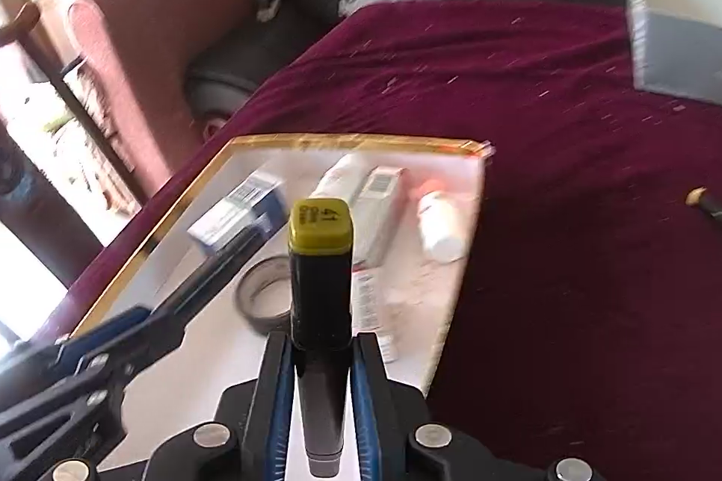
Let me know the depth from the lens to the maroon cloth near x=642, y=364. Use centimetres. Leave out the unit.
20.8

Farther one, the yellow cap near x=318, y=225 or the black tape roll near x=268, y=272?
black tape roll

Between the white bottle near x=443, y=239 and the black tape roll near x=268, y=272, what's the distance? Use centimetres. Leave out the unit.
12.1

